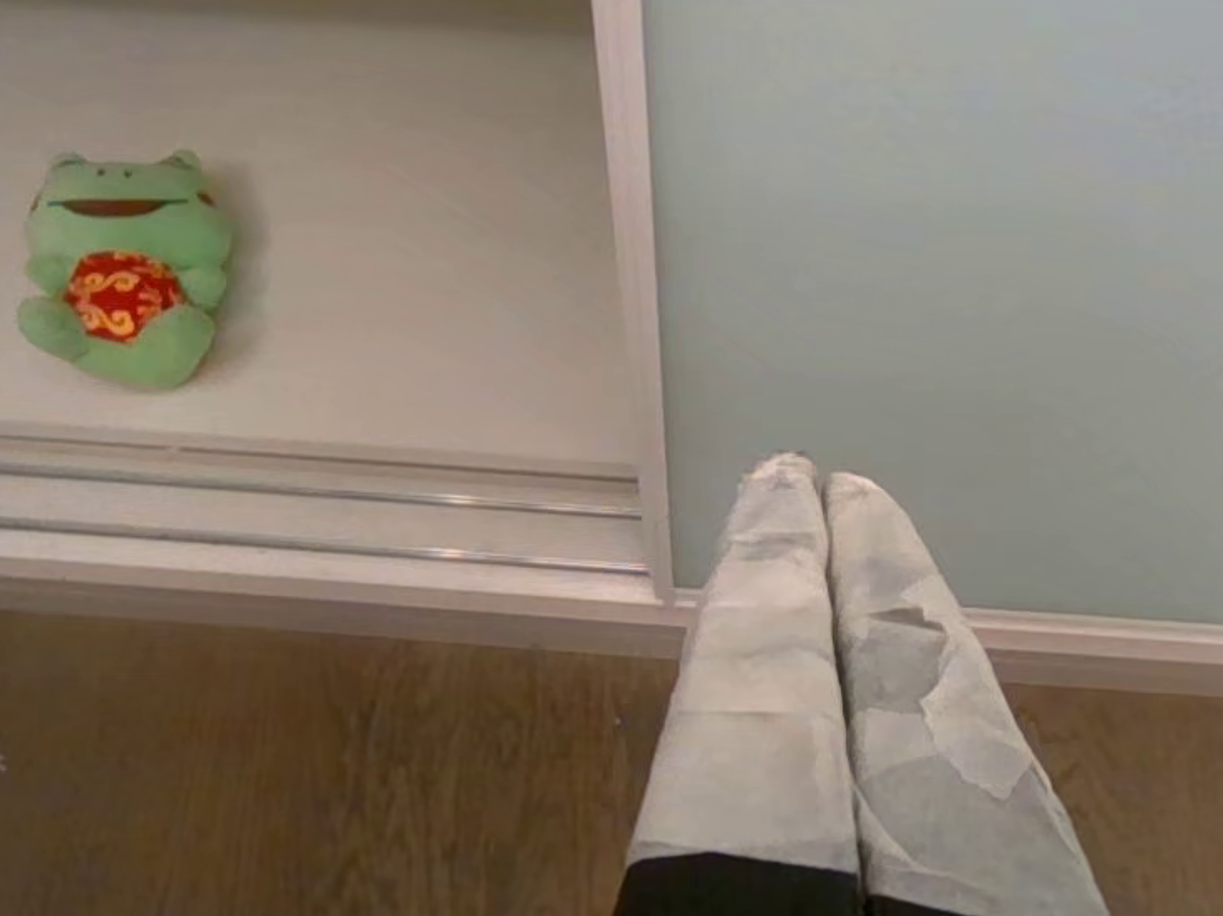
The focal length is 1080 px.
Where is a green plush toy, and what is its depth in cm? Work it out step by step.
Position in the image: (124, 231)
Endpoints: (114, 381), (135, 162)
Apparent size = sqrt((135 - 114)^2 + (381 - 162)^2) = 220 px
Actual size: about 15.3 cm
Depth = focal length * actual size / apparent size = 1080 * 15.3 / 220 = 75.1 cm
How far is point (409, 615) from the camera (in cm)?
72.4
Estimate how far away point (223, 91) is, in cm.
86.6
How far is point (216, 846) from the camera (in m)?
0.679
